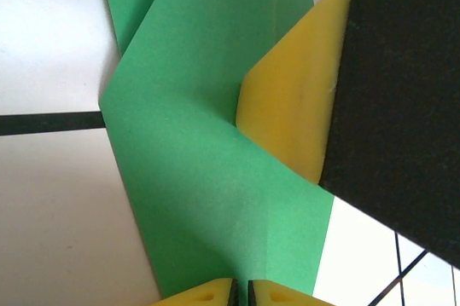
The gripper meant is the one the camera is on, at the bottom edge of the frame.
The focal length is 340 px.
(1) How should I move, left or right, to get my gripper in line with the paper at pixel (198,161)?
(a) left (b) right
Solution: (a) left
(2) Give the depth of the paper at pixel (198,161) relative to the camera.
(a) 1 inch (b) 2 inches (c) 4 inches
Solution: (c) 4 inches
